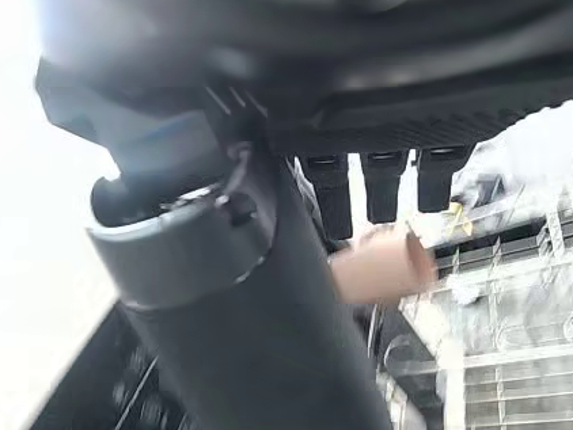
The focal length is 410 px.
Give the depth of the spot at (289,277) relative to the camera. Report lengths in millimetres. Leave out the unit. 65
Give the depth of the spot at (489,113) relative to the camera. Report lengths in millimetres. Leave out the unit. 63
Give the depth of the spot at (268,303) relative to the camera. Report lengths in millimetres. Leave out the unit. 65
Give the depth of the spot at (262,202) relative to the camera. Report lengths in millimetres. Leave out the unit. 61
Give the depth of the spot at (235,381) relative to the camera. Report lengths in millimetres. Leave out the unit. 68
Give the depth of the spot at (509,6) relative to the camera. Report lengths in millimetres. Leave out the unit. 49
